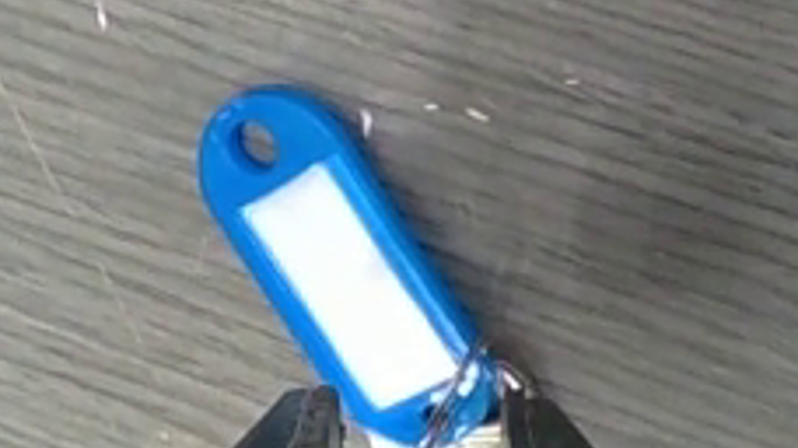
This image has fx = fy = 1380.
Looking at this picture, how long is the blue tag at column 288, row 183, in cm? 4.8
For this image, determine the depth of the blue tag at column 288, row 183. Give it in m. 0.159
